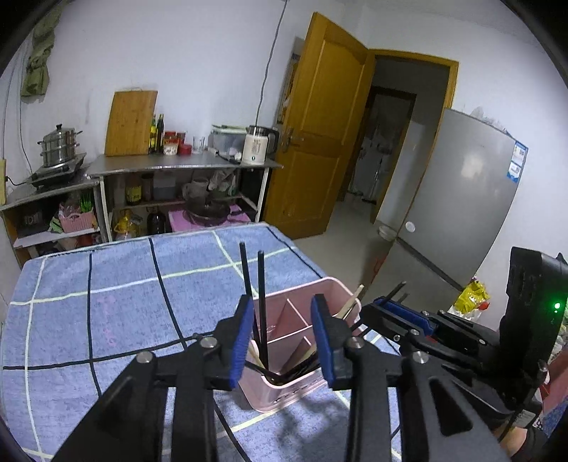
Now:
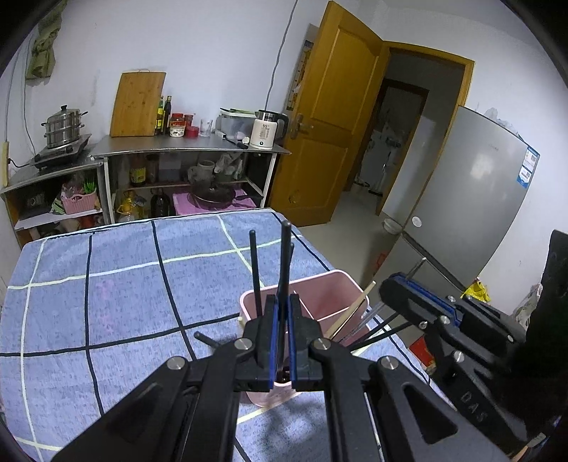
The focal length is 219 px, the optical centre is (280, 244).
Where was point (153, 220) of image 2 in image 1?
[150, 238]
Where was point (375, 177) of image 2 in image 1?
[368, 185]
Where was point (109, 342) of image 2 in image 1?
[113, 355]
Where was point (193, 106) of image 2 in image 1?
[185, 123]
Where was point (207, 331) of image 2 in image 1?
hidden
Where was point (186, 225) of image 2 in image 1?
[183, 241]
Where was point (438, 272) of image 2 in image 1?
[434, 274]
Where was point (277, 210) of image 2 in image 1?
[271, 224]
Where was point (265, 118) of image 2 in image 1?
[255, 133]
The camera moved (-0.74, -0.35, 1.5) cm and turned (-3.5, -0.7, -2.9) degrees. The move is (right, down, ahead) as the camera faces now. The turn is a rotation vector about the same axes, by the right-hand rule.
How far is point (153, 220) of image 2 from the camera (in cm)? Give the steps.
In image 1: (150, 238)
Lens distortion: too large to triangulate
Estimated depth ≈ 45.4 cm
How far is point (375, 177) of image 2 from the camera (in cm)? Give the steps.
In image 1: (368, 185)
Lens distortion: too large to triangulate
Estimated depth ≈ 364.7 cm
